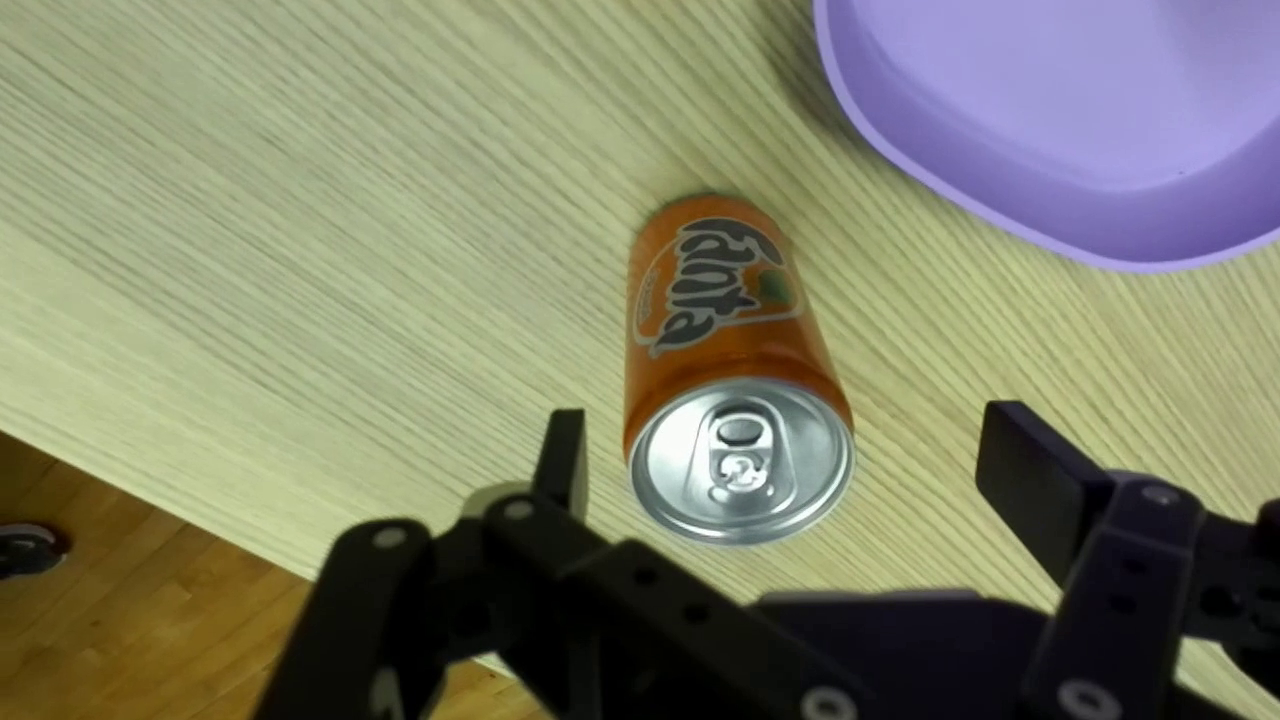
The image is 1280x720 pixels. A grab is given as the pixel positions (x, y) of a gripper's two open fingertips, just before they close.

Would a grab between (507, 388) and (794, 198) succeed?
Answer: No

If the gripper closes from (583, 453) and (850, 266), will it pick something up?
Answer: Yes

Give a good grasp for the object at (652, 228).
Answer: [[588, 411], [875, 366]]

